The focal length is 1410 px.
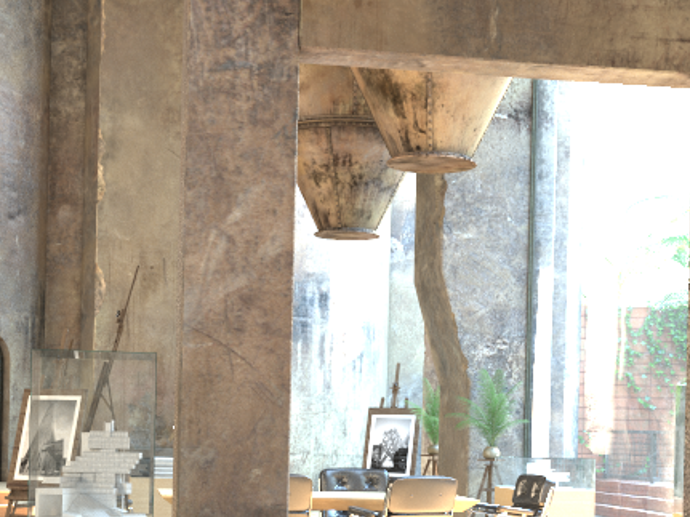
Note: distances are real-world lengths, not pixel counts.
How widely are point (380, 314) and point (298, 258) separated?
205 centimetres

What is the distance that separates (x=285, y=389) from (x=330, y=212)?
9.61 metres

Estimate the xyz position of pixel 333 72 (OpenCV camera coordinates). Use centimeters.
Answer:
(-13, -212, 1676)

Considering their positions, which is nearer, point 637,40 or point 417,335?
point 637,40

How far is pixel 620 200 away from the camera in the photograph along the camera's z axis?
141 feet

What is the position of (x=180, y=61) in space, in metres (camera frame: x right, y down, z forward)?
(-1.71, -2.02, 15.02)

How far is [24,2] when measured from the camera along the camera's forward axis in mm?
22476

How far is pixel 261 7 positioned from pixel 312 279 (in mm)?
13789

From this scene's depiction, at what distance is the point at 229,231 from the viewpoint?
786cm

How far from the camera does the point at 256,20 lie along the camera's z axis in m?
8.03

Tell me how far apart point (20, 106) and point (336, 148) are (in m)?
7.21

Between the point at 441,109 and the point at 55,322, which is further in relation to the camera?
the point at 55,322

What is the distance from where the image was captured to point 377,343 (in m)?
22.8

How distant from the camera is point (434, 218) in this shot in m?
15.1

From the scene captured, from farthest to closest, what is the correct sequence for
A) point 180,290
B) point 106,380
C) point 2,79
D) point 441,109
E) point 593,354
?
point 106,380
point 593,354
point 2,79
point 441,109
point 180,290

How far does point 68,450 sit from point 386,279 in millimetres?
33827

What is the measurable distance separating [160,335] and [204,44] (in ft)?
23.1

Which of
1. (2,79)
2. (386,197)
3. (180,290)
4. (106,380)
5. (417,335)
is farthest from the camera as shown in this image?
(106,380)

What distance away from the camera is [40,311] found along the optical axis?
2253cm

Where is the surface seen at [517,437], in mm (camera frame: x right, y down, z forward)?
(1809, 1870, 14598)

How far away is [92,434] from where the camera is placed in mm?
28396

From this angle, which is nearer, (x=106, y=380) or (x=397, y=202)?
(x=397, y=202)

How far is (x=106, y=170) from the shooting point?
48.4ft
